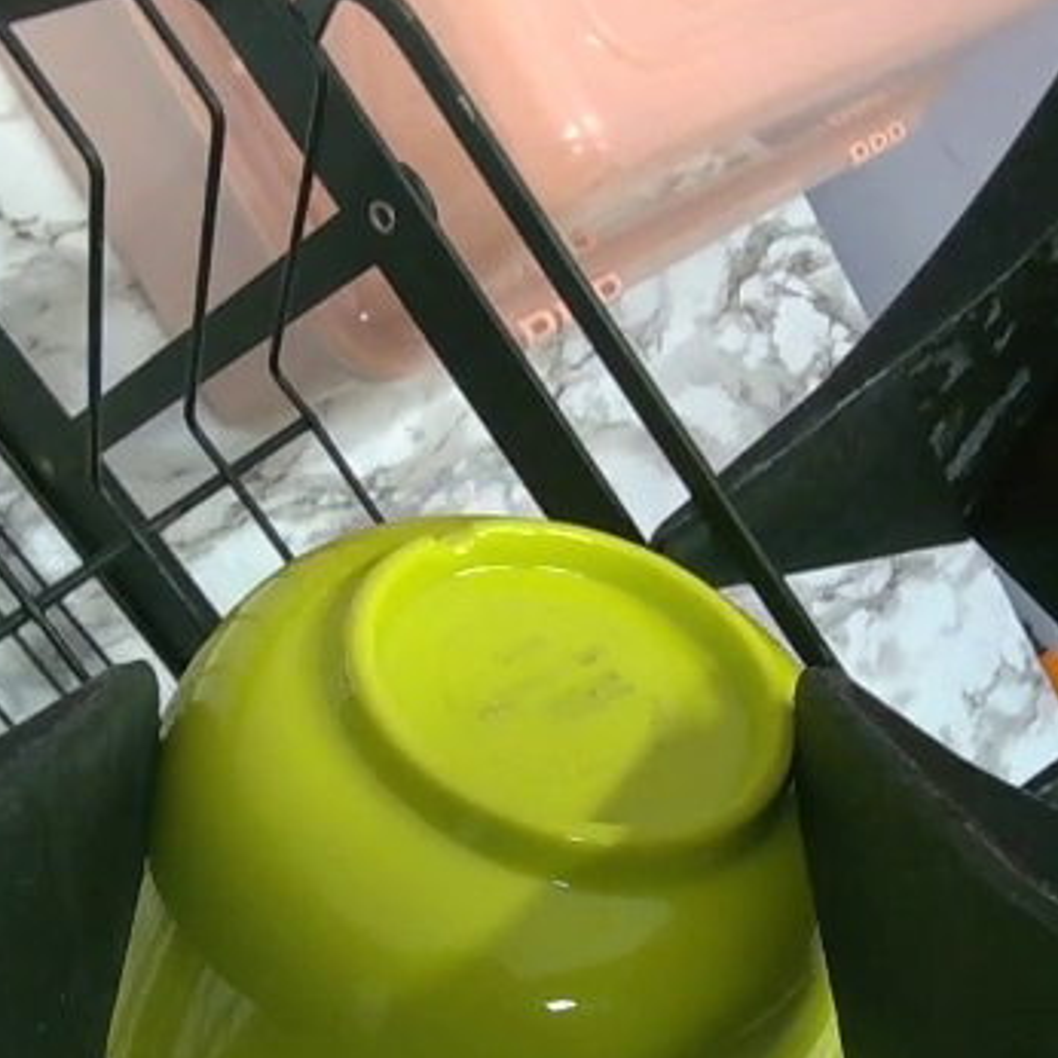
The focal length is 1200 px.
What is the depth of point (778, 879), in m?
0.13
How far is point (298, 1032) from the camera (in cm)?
11.9
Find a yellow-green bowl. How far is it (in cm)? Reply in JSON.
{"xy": [478, 995], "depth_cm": 11.7}
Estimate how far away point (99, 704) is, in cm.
12.8
